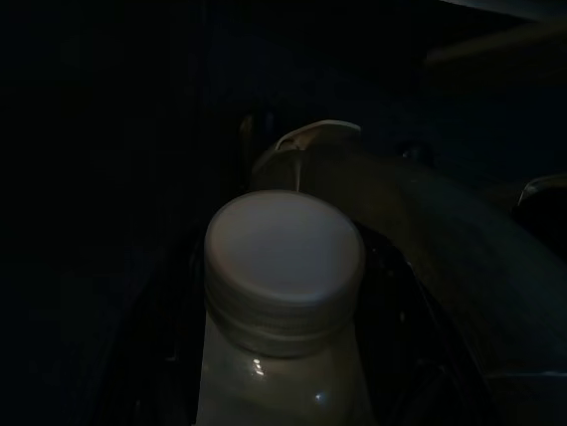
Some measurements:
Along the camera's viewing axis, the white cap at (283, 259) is 8.4 centimeters out.
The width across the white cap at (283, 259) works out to 3.2 centimeters.
